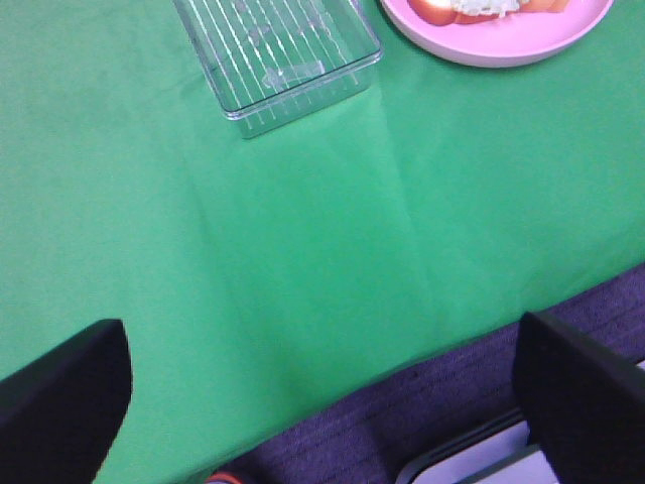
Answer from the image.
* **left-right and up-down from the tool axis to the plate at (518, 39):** Right: 0.176 m, up: 0.064 m.
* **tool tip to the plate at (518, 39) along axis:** 0.358 m.
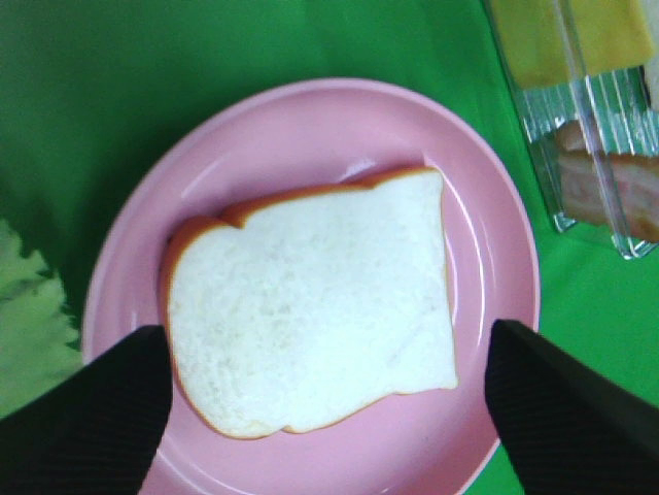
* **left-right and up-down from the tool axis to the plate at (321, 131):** Left: 0.001 m, up: 0.033 m.
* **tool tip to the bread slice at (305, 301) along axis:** 0.082 m.
